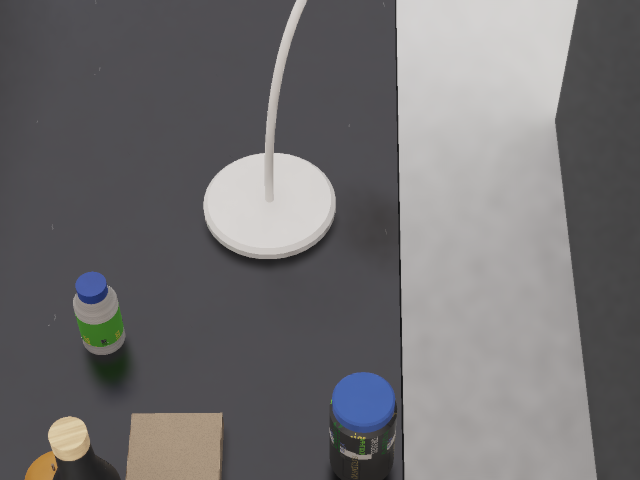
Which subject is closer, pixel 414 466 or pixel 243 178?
pixel 243 178

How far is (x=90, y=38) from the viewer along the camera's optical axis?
1.628 metres

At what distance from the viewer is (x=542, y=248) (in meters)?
2.417

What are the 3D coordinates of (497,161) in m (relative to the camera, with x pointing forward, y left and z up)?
(2.549, -0.345, 0.152)

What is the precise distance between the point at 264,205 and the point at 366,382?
32.1 cm

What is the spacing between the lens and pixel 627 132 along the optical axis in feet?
6.327

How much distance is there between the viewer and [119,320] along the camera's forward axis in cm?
132.0

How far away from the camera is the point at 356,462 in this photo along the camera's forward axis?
3.951 feet

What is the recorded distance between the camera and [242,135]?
60.06 inches

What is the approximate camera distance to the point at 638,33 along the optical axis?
6.115 ft

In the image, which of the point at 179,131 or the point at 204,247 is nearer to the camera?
the point at 204,247

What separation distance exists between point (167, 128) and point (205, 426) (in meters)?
0.418

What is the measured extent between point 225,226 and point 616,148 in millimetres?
818

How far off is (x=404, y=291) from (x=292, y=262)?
0.968 m

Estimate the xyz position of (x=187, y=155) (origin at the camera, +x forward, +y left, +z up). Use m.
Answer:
(1.507, 0.152, 0.097)

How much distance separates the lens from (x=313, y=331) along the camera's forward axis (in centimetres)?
135.6
